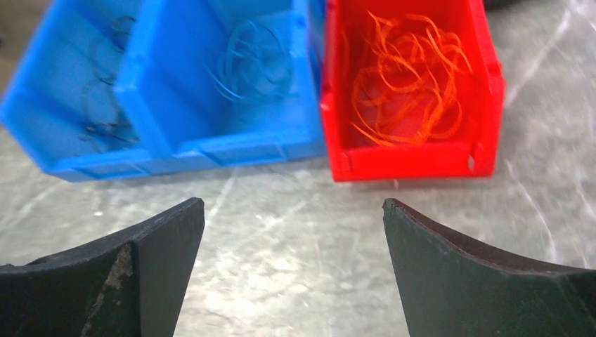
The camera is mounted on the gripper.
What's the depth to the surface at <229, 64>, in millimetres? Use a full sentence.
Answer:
Seen from the camera, the surface at <229, 64> lies at a depth of 376 mm.
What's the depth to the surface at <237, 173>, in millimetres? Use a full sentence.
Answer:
Seen from the camera, the surface at <237, 173> lies at a depth of 317 mm.
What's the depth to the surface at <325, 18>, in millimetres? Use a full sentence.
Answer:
Seen from the camera, the surface at <325, 18> lies at a depth of 270 mm.
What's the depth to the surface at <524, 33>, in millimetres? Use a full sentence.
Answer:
Seen from the camera, the surface at <524, 33> lies at a depth of 291 mm.
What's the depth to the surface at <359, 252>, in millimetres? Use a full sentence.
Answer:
Seen from the camera, the surface at <359, 252> lies at a depth of 253 mm.
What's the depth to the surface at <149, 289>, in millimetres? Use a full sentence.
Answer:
Seen from the camera, the surface at <149, 289> lies at a depth of 97 mm.
